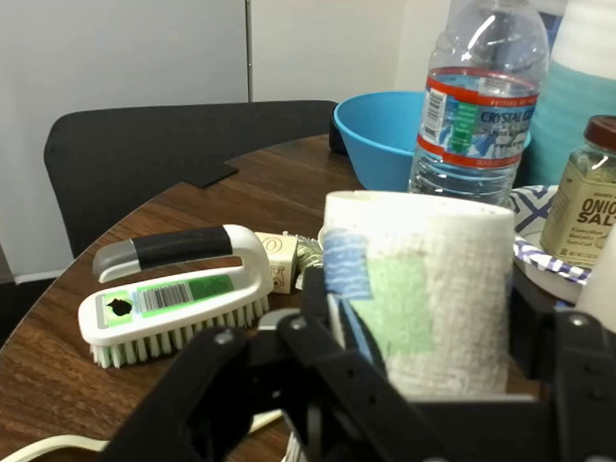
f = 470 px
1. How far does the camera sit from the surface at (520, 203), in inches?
It's about 15.0 in away.
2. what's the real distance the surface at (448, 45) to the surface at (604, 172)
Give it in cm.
12.9 cm
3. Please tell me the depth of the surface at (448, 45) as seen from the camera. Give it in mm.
Around 269 mm.
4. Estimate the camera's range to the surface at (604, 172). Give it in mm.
Depth: 291 mm.
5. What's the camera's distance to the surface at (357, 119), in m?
It's roughly 0.474 m from the lens.
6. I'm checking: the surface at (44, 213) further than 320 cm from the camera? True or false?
false
